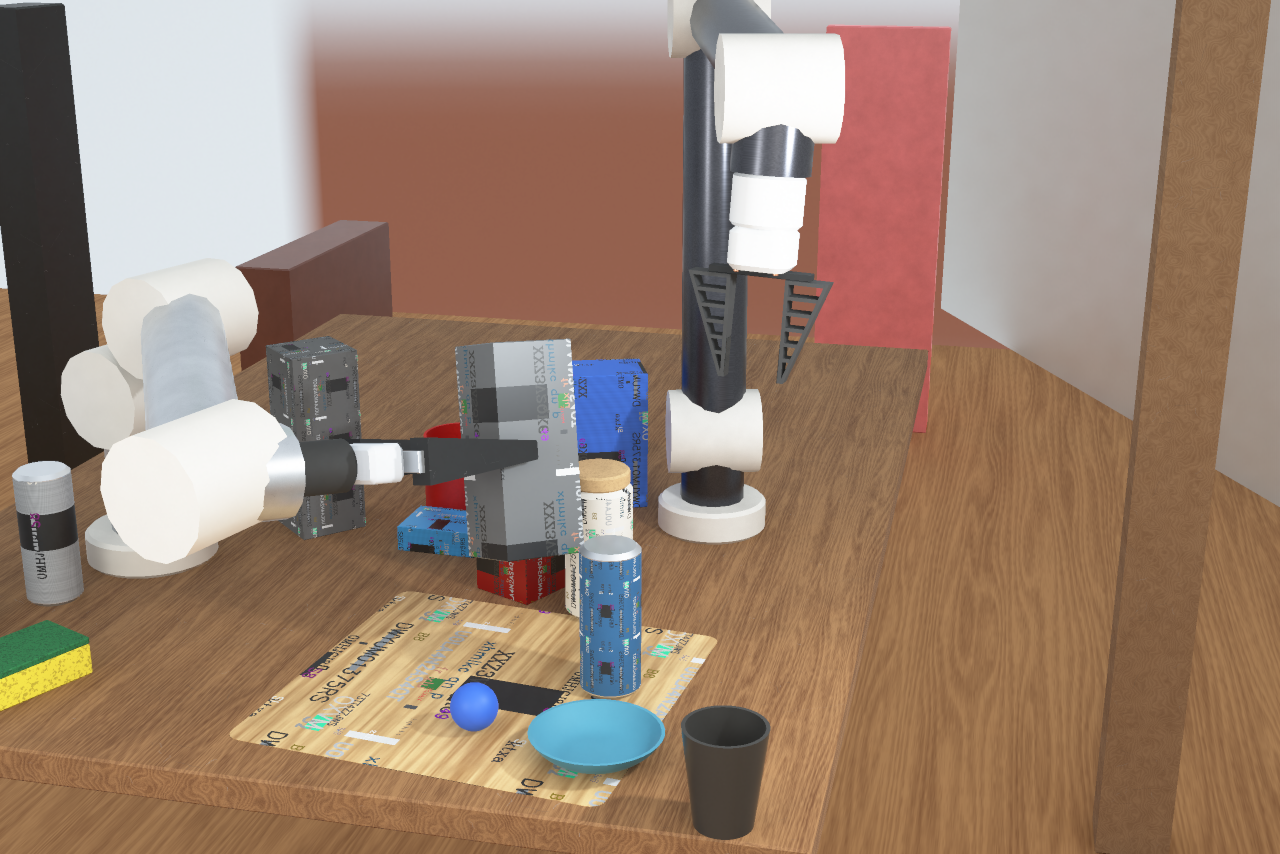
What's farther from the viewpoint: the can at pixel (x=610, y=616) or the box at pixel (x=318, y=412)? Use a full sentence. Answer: Ranking the can at pixel (x=610, y=616) and the box at pixel (x=318, y=412) by depth, the farther comes out as the box.
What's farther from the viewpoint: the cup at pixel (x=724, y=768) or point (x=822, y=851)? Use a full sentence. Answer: Ranking the cup at pixel (x=724, y=768) and point (x=822, y=851) by depth, the farther comes out as point (x=822, y=851).
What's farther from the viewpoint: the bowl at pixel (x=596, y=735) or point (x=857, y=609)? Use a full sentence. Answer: Ranking the bowl at pixel (x=596, y=735) and point (x=857, y=609) by depth, the farther comes out as point (x=857, y=609).
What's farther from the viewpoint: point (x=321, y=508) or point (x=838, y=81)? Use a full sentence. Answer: Ranking point (x=321, y=508) and point (x=838, y=81) by depth, the farther comes out as point (x=321, y=508).
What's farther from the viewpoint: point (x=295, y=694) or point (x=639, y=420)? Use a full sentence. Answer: Ranking point (x=295, y=694) and point (x=639, y=420) by depth, the farther comes out as point (x=639, y=420).
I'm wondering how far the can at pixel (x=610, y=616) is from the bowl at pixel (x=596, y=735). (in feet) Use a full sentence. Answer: The actual distance between the bowl at pixel (x=596, y=735) and the can at pixel (x=610, y=616) is close to 0.3 ft.
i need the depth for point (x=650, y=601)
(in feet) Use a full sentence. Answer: Seen from the camera, point (x=650, y=601) lies at a depth of 5.2 ft.
